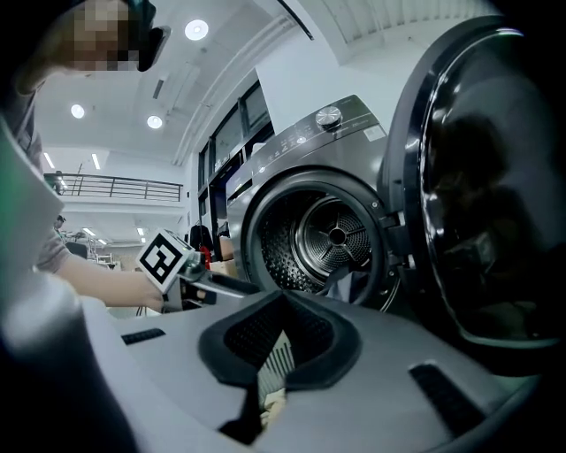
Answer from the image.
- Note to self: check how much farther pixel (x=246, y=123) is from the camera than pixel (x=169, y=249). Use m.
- It's 2.53 meters farther away.
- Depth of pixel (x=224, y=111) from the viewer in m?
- Somewhere near 3.07 meters.
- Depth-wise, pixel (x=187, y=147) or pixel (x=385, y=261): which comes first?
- Going with pixel (x=385, y=261).
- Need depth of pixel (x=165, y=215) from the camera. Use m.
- Roughly 3.91 meters from the viewpoint.
